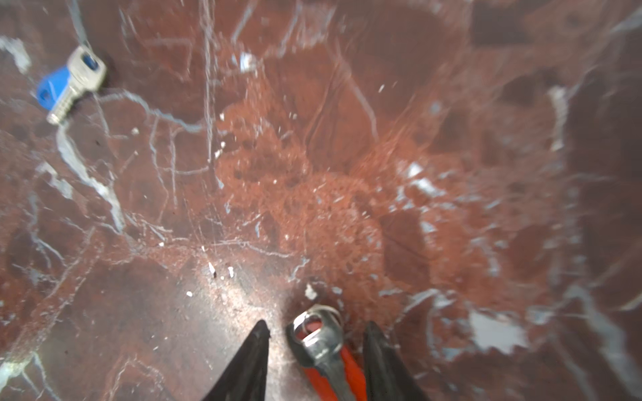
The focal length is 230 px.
(1) Taking the red key at pixel (321, 346) as the fixed target, in which direction, right or left, must the blue key at pixel (70, 86) travel within the frame?
Solution: Right.
(2) Relative to the red key at pixel (321, 346), is the blue key at pixel (70, 86) up or down in the image?
Solution: Up.
(3) Assess: does a 18 cm forward motion of the gripper leave the fingertips short of the blue key at pixel (70, 86)?
Solution: No.
